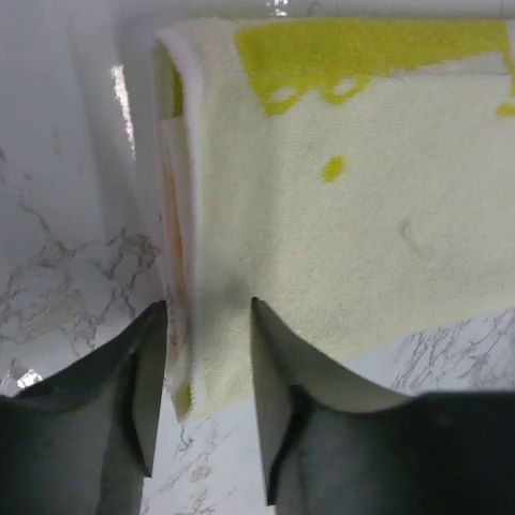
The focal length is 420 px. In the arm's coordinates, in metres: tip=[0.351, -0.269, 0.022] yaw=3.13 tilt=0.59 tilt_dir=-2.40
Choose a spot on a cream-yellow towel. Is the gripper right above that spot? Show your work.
Cream-yellow towel: at (361, 182)
Spot straight below the gripper: (206, 311)
Gap right in the image: about 0.059 m
Gap up in the image: about 0.041 m
Image right, in the arm's axes = (cos(yaw), sin(yaw)) = (cos(3.13), sin(3.13)) = (-1.000, 0.012)
Image up, in the arm's axes = (-sin(yaw), cos(yaw)) = (-0.012, -1.000)
Move = gap right * image right + gap up * image up = 0.059 * (-1.000, 0.012) + 0.041 * (-0.012, -1.000) = (-0.059, -0.040) m
Goal = tip + move = (0.351, -0.269) + (-0.059, -0.040) = (0.292, -0.309) m
Length of the move = sqrt((-0.059)^2 + (-0.040)^2) = 0.071 m
Lined up (within 0.02 m)? 0.071 >= 0.02, so no
